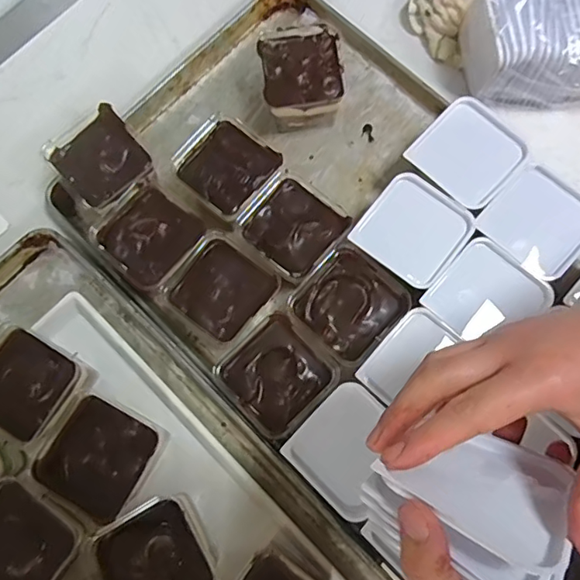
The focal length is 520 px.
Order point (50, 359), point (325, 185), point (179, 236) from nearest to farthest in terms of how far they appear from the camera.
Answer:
point (50, 359) → point (179, 236) → point (325, 185)

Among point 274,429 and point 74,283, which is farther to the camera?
point 74,283

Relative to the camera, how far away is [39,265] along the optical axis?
1.887ft

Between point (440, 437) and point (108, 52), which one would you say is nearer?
point (440, 437)

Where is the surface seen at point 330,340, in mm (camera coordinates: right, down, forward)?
(40, 49, 508)

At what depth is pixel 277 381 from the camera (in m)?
0.500

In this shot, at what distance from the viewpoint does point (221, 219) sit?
536mm

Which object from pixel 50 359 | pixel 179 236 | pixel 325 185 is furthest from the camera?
pixel 325 185

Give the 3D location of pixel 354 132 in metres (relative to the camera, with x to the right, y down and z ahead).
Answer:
(0.077, -0.186, 0.619)

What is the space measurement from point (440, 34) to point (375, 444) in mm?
534

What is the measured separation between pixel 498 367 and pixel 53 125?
598 millimetres

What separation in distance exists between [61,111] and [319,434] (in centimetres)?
49.9

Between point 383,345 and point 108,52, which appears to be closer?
point 383,345

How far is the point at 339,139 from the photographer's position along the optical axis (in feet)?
2.029

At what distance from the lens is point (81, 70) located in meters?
0.652

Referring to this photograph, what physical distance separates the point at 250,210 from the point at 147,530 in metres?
0.312

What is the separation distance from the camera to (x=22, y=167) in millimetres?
626

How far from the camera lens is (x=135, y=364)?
53.3cm

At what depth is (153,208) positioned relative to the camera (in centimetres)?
53.6

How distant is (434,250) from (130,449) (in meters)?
0.338

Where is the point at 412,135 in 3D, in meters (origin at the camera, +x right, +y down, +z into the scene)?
(0.145, -0.183, 0.618)

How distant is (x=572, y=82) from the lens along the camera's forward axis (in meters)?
0.552

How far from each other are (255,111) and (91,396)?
0.373 meters
